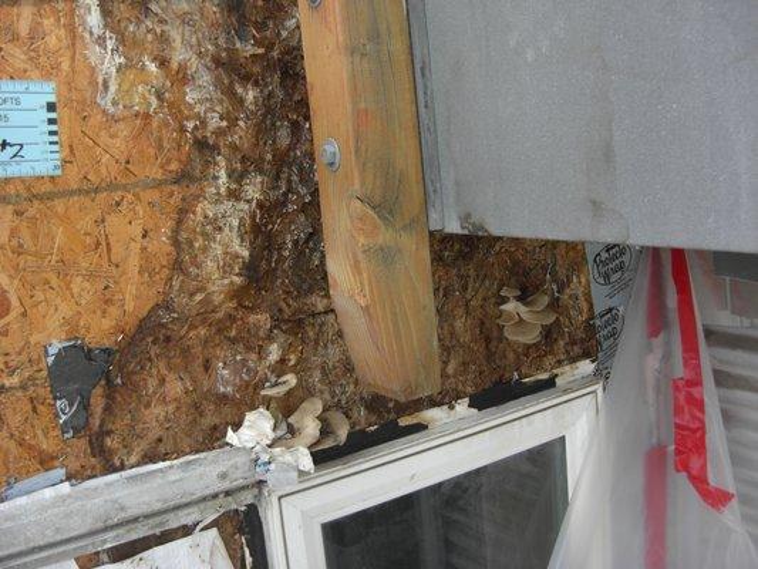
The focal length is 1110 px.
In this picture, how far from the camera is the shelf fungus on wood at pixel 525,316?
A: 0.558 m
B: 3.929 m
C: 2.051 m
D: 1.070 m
D
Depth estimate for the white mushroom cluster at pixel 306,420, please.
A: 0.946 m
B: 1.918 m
A
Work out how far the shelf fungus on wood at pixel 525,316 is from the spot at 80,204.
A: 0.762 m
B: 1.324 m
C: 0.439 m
C
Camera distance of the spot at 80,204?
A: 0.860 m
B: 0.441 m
A
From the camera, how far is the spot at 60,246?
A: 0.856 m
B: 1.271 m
A
